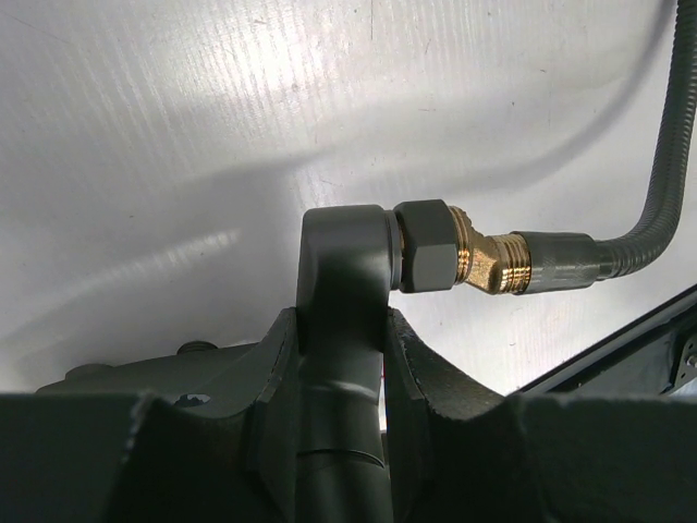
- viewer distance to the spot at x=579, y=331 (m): 0.331
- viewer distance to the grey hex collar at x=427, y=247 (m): 0.124
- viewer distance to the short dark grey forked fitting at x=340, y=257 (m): 0.124
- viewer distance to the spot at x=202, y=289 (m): 0.185
